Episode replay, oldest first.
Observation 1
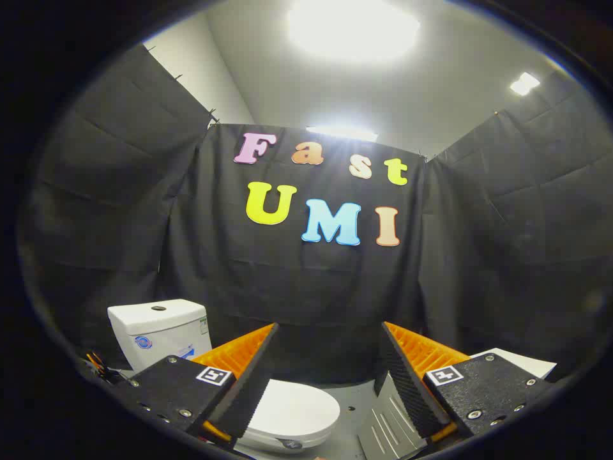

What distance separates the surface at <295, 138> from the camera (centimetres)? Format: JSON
{"result_cm": 157}
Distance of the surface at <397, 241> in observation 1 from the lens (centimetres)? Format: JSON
{"result_cm": 127}
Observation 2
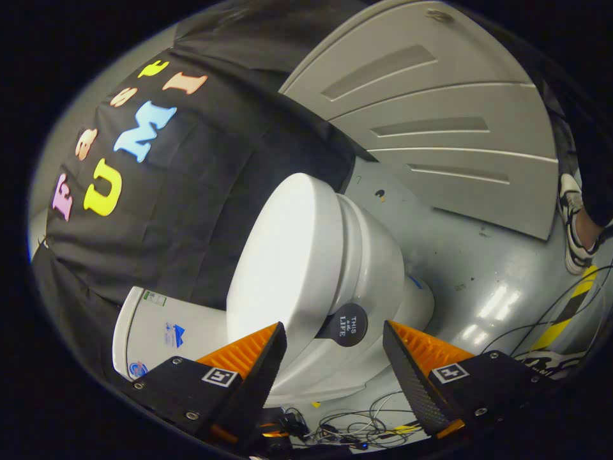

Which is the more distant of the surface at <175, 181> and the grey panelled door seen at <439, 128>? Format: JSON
{"result": "surface at <175, 181>"}
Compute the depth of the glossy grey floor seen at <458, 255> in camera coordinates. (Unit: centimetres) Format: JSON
{"result_cm": 42}
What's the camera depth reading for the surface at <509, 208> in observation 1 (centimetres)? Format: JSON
{"result_cm": 61}
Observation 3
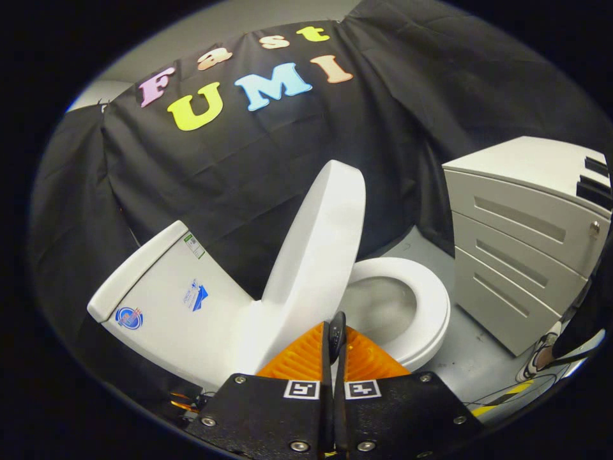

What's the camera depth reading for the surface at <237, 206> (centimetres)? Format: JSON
{"result_cm": 98}
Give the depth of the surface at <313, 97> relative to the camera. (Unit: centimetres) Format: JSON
{"result_cm": 89}
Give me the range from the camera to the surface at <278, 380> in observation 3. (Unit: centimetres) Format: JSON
{"result_cm": 7}
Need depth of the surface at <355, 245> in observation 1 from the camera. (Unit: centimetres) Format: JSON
{"result_cm": 125}
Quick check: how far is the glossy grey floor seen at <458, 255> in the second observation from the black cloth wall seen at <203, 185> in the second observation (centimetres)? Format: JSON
{"result_cm": 105}
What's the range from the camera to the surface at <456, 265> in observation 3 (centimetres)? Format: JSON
{"result_cm": 47}
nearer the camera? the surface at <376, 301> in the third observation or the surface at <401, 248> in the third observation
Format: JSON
{"result": "surface at <376, 301> in the third observation"}
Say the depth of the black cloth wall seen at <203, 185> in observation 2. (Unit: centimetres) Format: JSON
{"result_cm": 90}
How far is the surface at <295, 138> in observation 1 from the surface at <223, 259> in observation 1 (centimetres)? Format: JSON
{"result_cm": 119}
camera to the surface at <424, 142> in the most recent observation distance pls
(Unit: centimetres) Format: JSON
{"result_cm": 85}
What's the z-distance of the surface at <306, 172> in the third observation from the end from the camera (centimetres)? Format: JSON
{"result_cm": 144}
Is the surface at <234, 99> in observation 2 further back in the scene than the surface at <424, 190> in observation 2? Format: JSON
{"result": true}
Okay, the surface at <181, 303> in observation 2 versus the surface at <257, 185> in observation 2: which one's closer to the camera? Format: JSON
{"result": "surface at <181, 303> in observation 2"}
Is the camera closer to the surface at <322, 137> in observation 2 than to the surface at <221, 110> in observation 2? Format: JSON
{"result": false}
